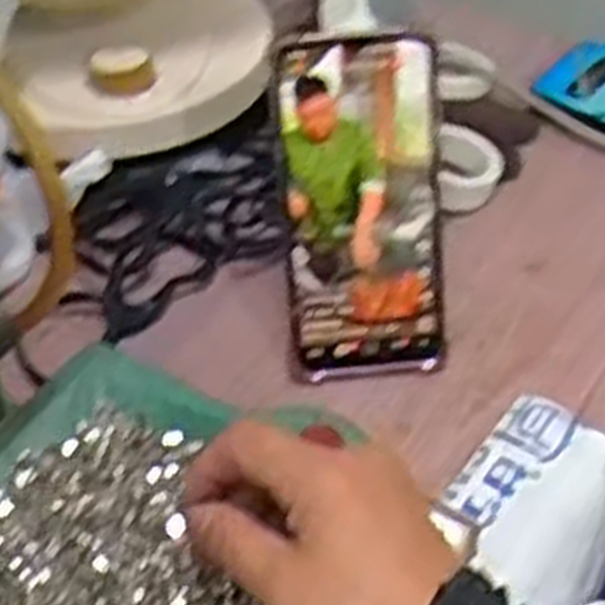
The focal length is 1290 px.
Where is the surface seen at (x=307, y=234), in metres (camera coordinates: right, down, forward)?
(0.002, -0.033, 0.622)

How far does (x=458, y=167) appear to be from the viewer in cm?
76.4

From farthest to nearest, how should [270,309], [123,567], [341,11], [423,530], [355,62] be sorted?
[341,11]
[270,309]
[355,62]
[123,567]
[423,530]

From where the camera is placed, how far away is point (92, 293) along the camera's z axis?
0.686 m

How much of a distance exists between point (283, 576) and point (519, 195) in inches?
15.13

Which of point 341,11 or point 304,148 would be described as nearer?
point 304,148

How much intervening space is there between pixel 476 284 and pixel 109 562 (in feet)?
0.952

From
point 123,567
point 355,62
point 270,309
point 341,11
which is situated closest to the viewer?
point 123,567

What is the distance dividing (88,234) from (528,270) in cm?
24.3

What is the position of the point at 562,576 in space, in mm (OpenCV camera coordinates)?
(122, 128, 601)

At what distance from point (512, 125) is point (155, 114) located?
0.735 ft

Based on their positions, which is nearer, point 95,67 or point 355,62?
point 355,62

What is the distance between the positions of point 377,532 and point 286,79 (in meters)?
0.250

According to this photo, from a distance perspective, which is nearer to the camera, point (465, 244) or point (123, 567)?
point (123, 567)

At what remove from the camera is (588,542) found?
0.612m

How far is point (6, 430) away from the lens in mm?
548

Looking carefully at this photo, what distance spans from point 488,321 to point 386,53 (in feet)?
0.522

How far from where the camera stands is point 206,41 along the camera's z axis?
78.2 centimetres

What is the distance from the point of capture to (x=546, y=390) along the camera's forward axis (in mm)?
647

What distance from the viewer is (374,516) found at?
1.417 ft

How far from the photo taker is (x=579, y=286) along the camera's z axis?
70.7cm

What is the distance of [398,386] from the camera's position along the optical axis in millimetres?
644

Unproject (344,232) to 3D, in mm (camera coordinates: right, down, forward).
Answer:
(20, -34, 629)
